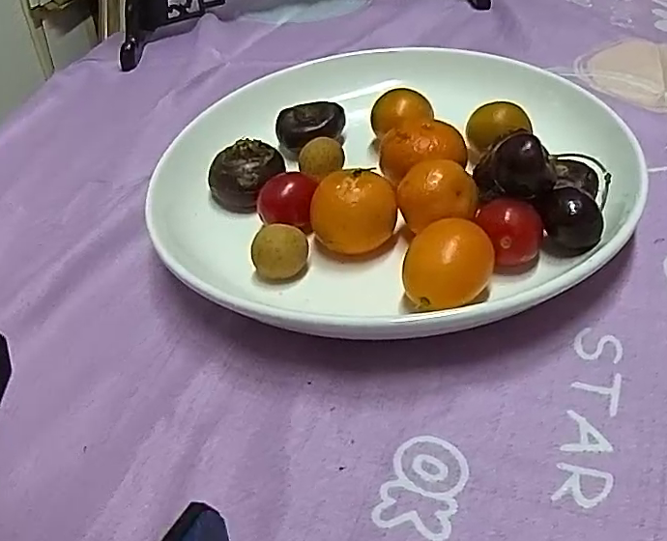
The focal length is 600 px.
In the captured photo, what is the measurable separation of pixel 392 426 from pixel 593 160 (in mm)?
186

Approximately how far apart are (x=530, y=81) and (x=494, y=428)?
0.239 meters

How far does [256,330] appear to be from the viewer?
0.262 metres

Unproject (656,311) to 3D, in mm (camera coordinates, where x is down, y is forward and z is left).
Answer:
(16, 233, -141)

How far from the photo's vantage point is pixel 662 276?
0.814ft

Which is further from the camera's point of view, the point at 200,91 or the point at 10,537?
the point at 200,91

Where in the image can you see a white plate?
[210,280]

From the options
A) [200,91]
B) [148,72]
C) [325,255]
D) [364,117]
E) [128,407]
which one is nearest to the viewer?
[128,407]

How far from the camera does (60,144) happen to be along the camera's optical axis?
1.493ft

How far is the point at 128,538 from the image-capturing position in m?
0.193

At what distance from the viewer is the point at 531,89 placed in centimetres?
34.9

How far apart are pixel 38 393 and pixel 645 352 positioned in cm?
27.2

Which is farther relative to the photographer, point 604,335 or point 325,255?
point 325,255

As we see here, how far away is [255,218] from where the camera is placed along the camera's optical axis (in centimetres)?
31.2

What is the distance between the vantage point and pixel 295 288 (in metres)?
0.267

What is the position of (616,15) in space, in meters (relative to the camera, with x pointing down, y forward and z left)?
(-0.279, 0.536, -0.279)

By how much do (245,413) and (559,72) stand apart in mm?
358

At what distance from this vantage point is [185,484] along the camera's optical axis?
208mm
